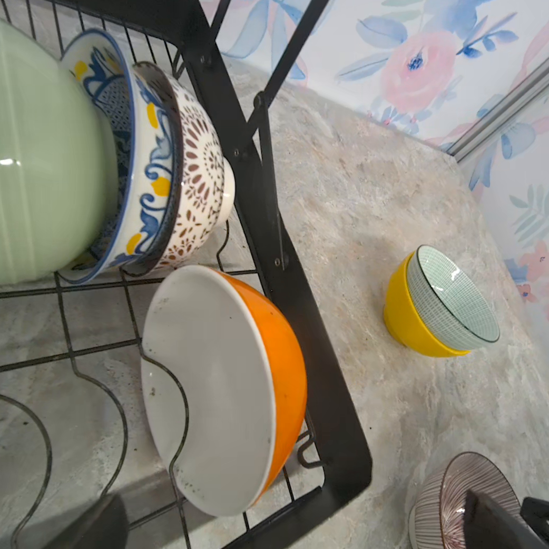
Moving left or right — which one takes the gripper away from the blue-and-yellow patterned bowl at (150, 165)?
Right
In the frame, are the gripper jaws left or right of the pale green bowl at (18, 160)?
Right
